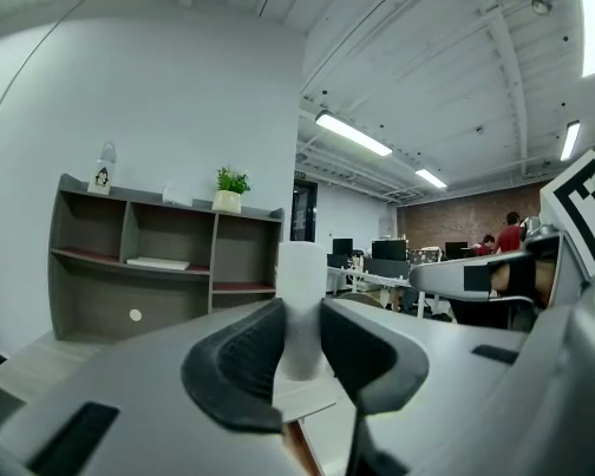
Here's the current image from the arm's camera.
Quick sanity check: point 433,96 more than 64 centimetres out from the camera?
Yes
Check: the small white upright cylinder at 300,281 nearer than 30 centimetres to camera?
Yes
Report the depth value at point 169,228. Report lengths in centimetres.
60.4 centimetres
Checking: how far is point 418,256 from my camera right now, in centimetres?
210.9 centimetres
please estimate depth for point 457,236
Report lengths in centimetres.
363.3 centimetres
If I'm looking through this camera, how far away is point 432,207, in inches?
164.1 inches
